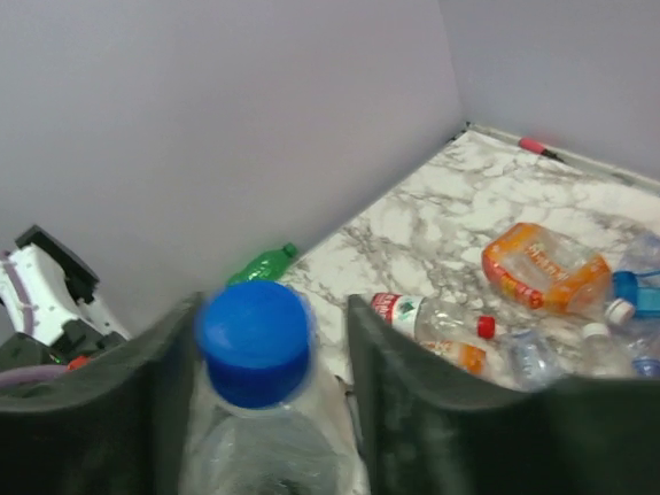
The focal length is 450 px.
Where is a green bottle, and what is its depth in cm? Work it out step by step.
Position in the image: (271, 264)
Edge pixels: (228, 280), (293, 257)
Span in pixels = sqrt((293 - 228)**2 + (280 - 257)**2) = 69 px
Actual span ~ 14.1 cm
Distance from the camera = focal length * actual span / span in pixels = 450 * 14.1 / 69 = 92.0 cm
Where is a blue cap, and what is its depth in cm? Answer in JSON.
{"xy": [626, 286], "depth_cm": 58.2}
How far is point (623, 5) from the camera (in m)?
0.595
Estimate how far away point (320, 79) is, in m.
0.816
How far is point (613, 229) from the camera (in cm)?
68.5
